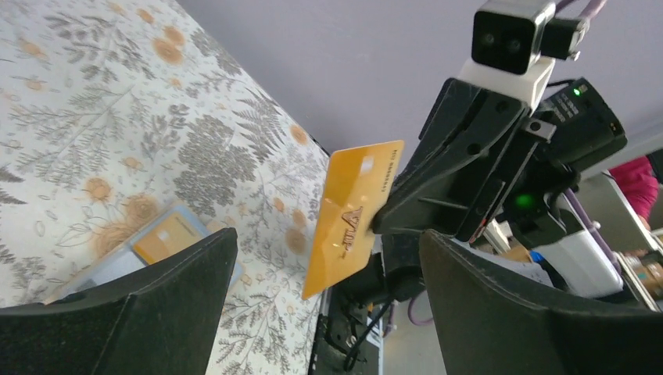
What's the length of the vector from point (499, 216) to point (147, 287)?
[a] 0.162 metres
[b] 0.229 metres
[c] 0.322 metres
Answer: c
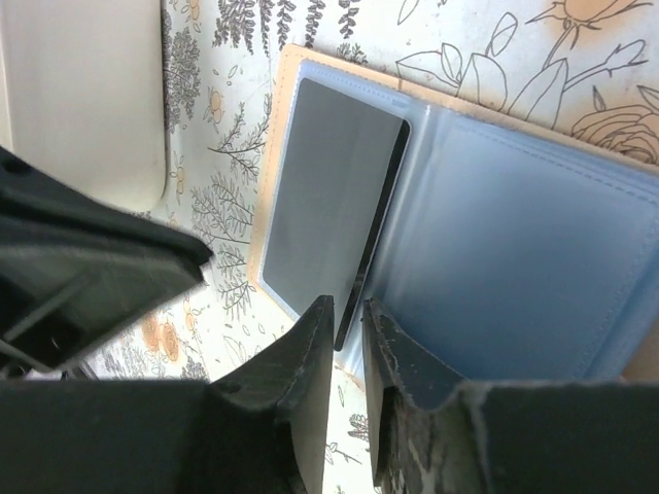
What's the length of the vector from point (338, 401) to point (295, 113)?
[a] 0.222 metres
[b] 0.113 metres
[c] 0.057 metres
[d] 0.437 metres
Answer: b
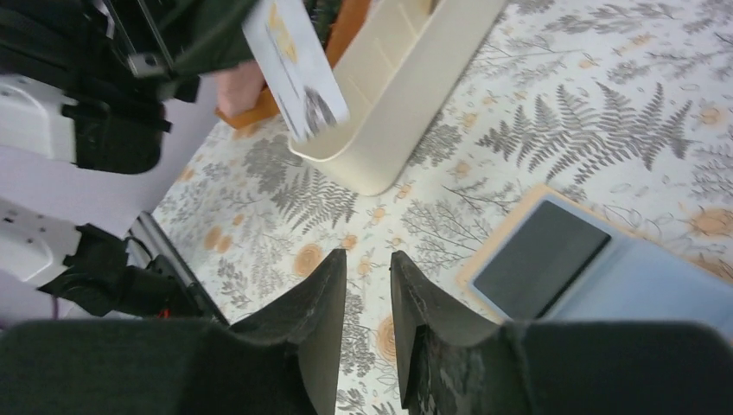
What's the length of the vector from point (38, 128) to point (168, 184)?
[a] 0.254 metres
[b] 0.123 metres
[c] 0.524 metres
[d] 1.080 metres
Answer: c
